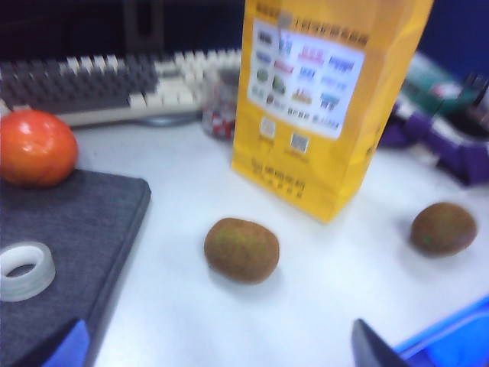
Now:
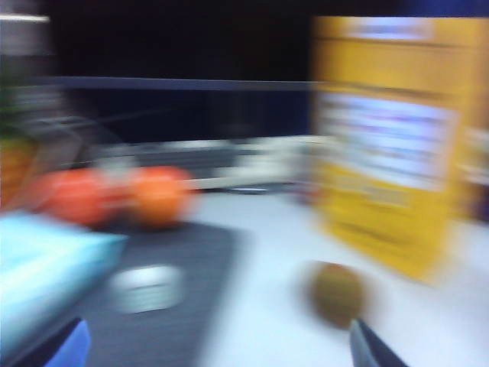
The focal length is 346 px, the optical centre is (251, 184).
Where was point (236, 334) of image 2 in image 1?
[134, 306]
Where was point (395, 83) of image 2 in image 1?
[309, 14]
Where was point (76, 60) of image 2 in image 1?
out of view
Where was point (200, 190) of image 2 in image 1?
[101, 124]
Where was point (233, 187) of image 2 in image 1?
[138, 120]
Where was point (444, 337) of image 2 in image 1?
[341, 283]
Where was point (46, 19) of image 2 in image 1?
out of view
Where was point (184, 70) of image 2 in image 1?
out of view
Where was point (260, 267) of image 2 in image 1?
[165, 221]
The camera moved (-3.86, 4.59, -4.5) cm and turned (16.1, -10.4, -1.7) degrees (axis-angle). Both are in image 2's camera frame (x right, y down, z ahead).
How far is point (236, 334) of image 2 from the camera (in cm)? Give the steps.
In image 1: (134, 306)
Lens distortion: small
Corrected for the turn = (134, 306) rotated by (-16.1, 10.4, 1.7) degrees = (183, 418)
Parallax in y = 418 - 334 = 84 px
Pixels from centre = 418 - 184 = 234 px
Depth = (focal length · move down - pixels from centre · move ahead) / parallax = (346 · 4.59 - 234 · (-4.5)) / 84 = (1588.14 - (-1053)) / 84 = 2641.14 / 84 = 31.4 cm
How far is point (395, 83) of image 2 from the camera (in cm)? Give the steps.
In image 1: (309, 14)
Lens distortion: small
Corrected for the turn = (309, 14) rotated by (-16.1, 10.4, 1.7) degrees = (372, 120)
Parallax in y = 120 - 83 = 37 px
Pixels from centre = 120 - 184 = -64 px
Depth = (focal length · move down - pixels from centre · move ahead) / parallax = (346 · 4.59 - (-64) · (-4.5)) / 37 = (1588.14 - 288) / 37 = 1300.14 / 37 = 35.1 cm
